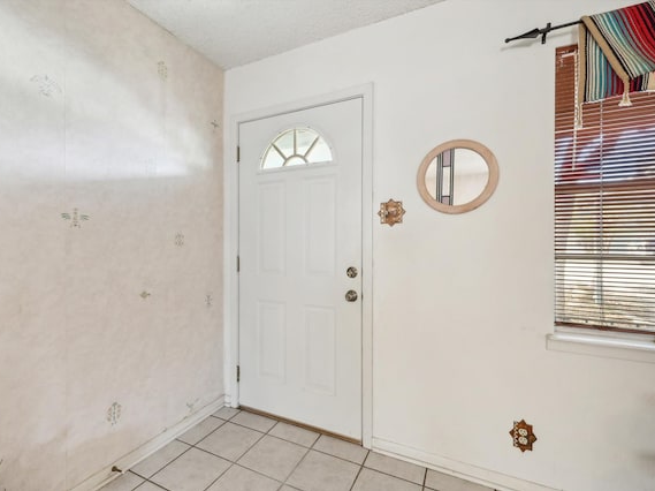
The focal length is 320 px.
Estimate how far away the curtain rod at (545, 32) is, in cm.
145.3
